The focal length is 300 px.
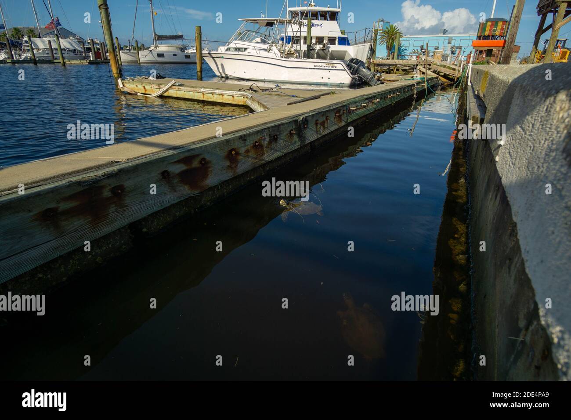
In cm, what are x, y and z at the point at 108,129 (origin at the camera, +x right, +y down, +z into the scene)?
(-584, -266, 980)

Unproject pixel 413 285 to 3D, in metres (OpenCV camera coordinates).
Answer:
(1.40, 0.83, 3.25)

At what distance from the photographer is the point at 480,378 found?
2.04 meters

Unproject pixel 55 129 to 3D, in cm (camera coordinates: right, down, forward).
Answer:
(-731, -256, 944)

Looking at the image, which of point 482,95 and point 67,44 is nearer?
point 482,95

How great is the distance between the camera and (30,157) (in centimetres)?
692

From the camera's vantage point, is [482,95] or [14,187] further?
[482,95]

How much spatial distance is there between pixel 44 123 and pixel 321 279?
37.5 feet

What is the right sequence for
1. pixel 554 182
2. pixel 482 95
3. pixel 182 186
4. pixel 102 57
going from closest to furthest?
1. pixel 554 182
2. pixel 182 186
3. pixel 482 95
4. pixel 102 57

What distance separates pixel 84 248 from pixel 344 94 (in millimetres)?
10910

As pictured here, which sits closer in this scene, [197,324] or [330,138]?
[197,324]

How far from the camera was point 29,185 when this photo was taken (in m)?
2.61

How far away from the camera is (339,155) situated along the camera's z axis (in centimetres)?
780

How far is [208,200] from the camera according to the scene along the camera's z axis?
4.69 meters

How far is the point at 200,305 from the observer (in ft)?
9.64

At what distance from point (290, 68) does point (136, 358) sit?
888 inches

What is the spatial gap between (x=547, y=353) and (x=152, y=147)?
4.16 metres

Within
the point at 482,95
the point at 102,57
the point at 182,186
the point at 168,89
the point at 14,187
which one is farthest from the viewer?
the point at 102,57

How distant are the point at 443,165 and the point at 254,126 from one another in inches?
187

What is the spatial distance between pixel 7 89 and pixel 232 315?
2349cm

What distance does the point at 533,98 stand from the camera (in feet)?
6.90

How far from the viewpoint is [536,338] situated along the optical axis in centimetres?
125

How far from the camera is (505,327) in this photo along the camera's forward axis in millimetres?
1688
